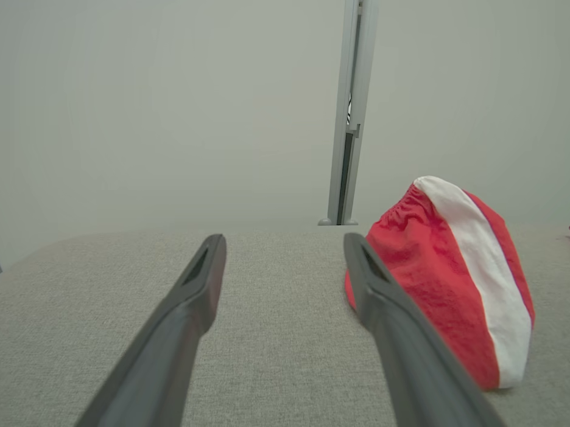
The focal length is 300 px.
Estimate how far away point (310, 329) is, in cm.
28.0
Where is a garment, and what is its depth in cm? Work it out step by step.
Position in the image: (439, 239)
Edges: (405, 194), (528, 350)
Size in pixels = √((528 − 405)² + (350 − 194)²) = 199 px
Physical size ≈ 16.9 cm
Depth = focal length × physical size ÷ size in pixels = 300 × 16.9 ÷ 199 = 25.5 cm
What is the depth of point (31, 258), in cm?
42.3
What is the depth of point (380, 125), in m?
0.767
